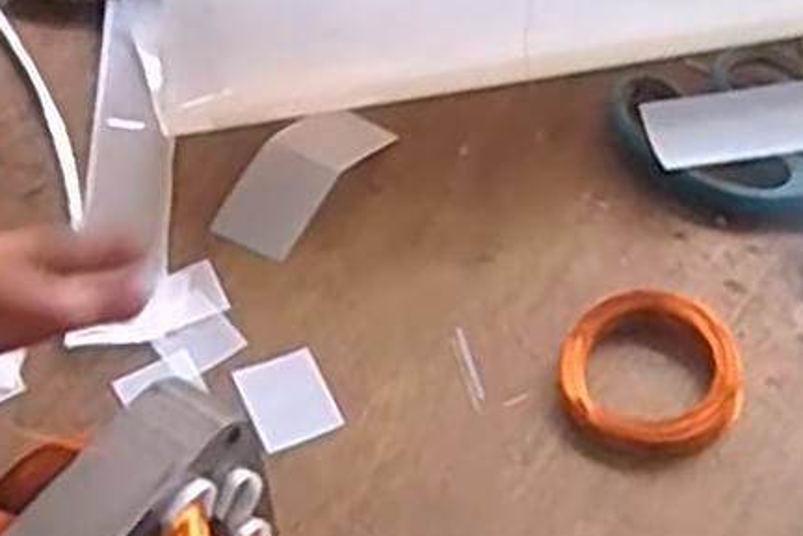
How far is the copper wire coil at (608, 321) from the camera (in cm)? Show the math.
Endpoints: (555, 372), (743, 372)
Actual span ≈ 5.9 cm
Apparent span = 743 − 555 = 188 px
Focal length ≈ 1300 px
Depth = focal length × actual span ÷ apparent span = 1300 × 5.9 ÷ 188 = 40.8 cm
